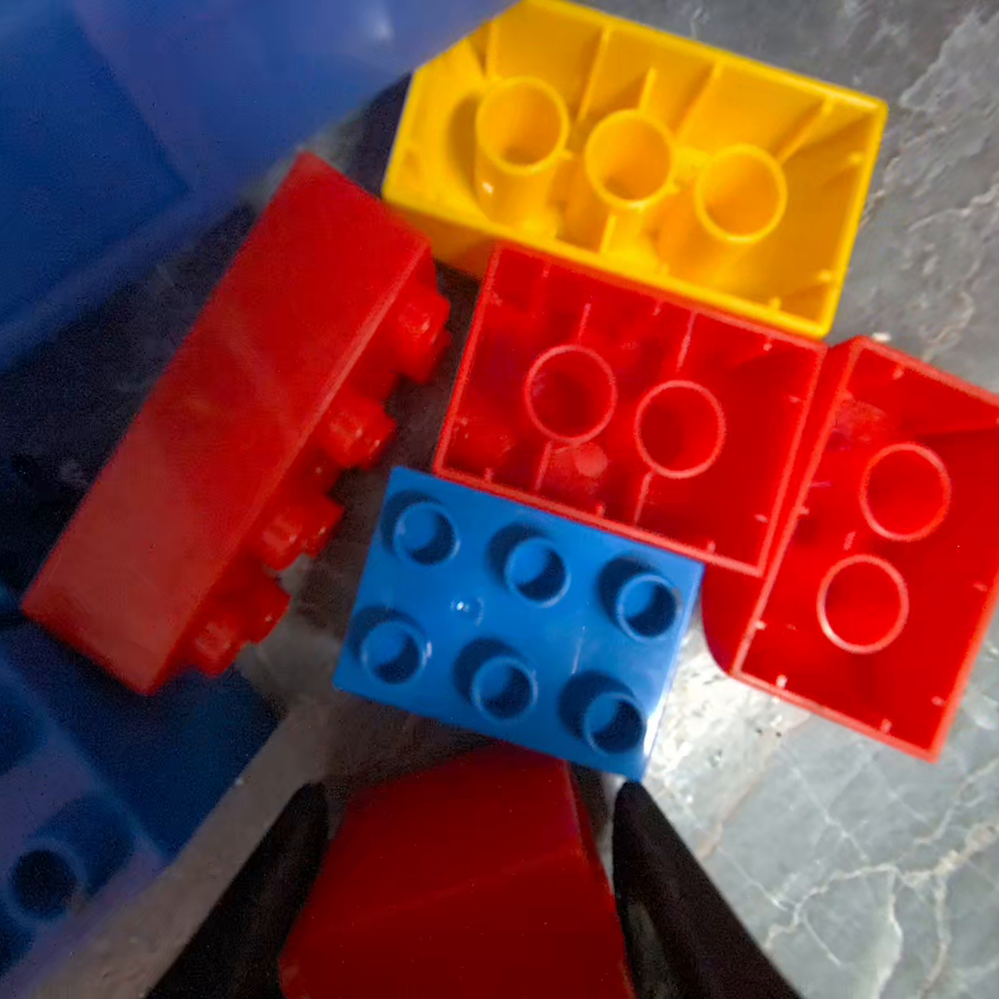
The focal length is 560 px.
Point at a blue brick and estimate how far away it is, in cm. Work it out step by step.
Position in the image: (516, 626)
Endpoints: (363, 576), (673, 670)
Size in pixels = sqrt((673 - 363)**2 + (670 - 576)**2) = 324 px
Real size ~ 4.6 cm
Distance = focal length * real size / size in pixels = 560 * 4.6 / 324 = 8.0 cm
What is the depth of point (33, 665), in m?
0.067
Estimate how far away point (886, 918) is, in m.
0.102
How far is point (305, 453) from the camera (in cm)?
7.2
